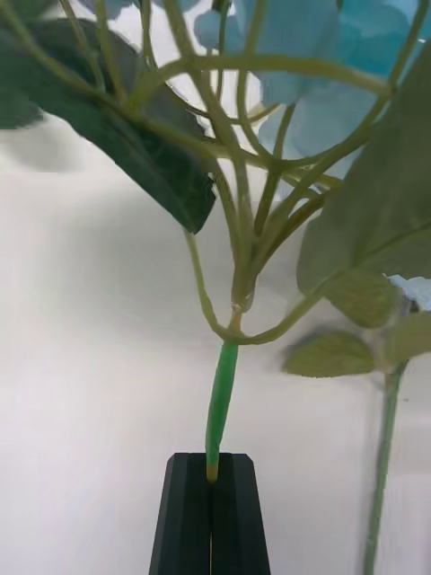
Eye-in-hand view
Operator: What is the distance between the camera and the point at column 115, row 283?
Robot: 7.9 in.
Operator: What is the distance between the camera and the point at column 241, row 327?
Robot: 8.5 in.
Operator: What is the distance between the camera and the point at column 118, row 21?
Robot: 7.7 in.
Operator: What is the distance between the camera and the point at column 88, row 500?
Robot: 8.0 in.
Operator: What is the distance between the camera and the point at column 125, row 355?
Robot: 8.0 in.
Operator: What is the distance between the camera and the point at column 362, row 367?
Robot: 8.7 in.
